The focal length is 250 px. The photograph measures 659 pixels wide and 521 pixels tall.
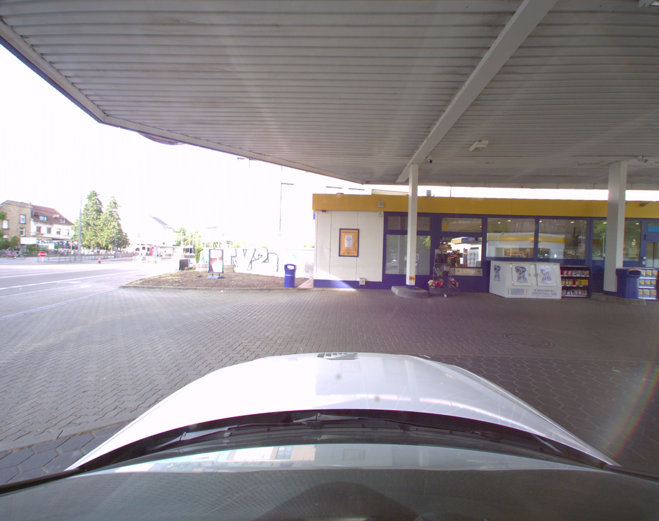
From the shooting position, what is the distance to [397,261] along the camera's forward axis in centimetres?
936

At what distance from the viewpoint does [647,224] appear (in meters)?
8.99

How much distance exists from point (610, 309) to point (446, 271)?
4.25m

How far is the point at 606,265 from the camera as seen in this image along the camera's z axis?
8.43m

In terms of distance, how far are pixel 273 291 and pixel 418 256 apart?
565 cm

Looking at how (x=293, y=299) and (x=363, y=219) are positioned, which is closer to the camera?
(x=293, y=299)

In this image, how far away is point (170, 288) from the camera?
10.2 metres

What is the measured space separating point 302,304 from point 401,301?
296 centimetres

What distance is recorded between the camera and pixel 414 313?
6155 mm

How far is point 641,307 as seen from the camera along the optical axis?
7252 mm

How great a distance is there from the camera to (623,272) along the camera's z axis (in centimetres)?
783

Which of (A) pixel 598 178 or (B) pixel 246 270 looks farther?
(B) pixel 246 270

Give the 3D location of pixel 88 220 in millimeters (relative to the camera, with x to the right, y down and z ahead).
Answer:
(-62779, -9634, 62994)

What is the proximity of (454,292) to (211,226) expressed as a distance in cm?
1728

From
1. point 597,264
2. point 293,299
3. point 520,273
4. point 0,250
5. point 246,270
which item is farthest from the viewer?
point 0,250

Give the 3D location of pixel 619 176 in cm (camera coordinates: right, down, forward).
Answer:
(1112, -318, 961)

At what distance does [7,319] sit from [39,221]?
3500 inches

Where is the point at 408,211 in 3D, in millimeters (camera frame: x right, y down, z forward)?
(2640, -1690, 8799)

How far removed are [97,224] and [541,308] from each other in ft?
285

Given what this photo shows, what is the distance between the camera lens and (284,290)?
9400mm

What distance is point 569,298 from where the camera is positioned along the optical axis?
8294mm

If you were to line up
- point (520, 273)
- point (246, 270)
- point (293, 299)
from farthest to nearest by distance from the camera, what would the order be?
1. point (246, 270)
2. point (520, 273)
3. point (293, 299)

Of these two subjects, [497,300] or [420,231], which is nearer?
[497,300]
